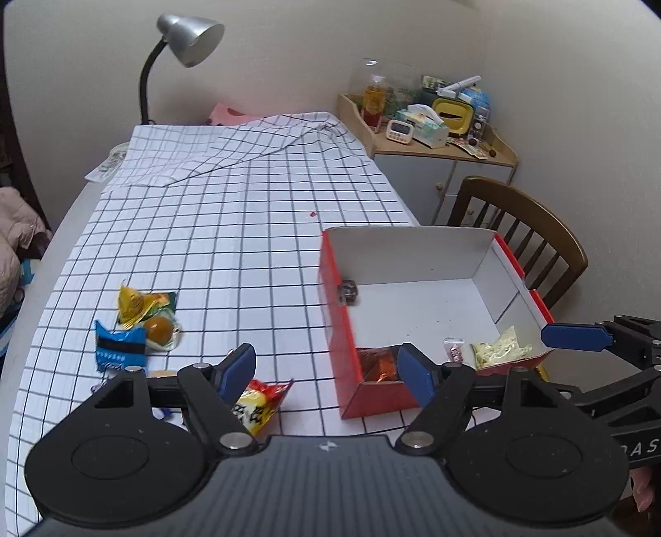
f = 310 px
<question>Looking at this photo, is the blue packet at pixel 120,345 or the red-and-white cardboard box at pixel 434,247 farther from where the picture was taken? Format: JSON</question>
<answer>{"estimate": "red-and-white cardboard box"}</answer>
<question>Looking at this photo, is the little red-and-white candy at pixel 453,350 or the cluttered cabinet at pixel 442,140 farther from where the picture was taken? Format: JSON</question>
<answer>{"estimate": "cluttered cabinet"}</answer>
<question>Looking at this photo, is the red-yellow packet at pixel 258,403 or the wooden chair at pixel 536,214 farther from where the picture was taken? Format: JSON</question>
<answer>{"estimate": "wooden chair"}</answer>
<question>Looking at this photo, is point 379,325 or the round orange snack at pixel 159,329 farther from where the picture was taken? Format: JSON</question>
<answer>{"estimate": "point 379,325"}</answer>
<question>Looking at this photo, is the pale yellow packet at pixel 498,349 or the silver desk lamp at pixel 181,29 farther from where the picture was taken? Format: JSON</question>
<answer>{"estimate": "silver desk lamp"}</answer>
<question>Looking at this photo, is point 192,376 or the shiny red-orange packet at pixel 378,364 farther from where the picture was taken? Format: JSON</question>
<answer>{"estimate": "shiny red-orange packet at pixel 378,364"}</answer>
<question>Between the blue packet at pixel 120,345 and point 167,84, how far is it in mm? A rough figure will do. Format: JSON</question>
<answer>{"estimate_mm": 878}</answer>
<question>What's the z-distance of point 167,84 from the camera in mm? A rough figure will do. Format: JSON</question>
<answer>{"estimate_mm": 760}</answer>
